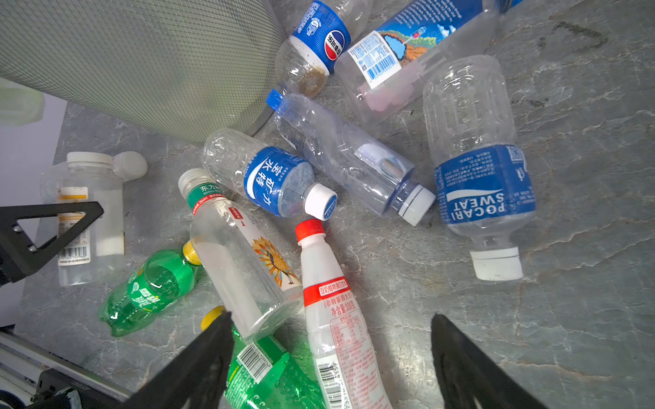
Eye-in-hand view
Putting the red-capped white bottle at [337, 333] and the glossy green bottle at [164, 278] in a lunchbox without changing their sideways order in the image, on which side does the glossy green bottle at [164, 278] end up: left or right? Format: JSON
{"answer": "left"}
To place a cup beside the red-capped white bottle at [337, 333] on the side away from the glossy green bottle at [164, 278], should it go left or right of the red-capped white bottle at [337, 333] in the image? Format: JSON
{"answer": "right"}
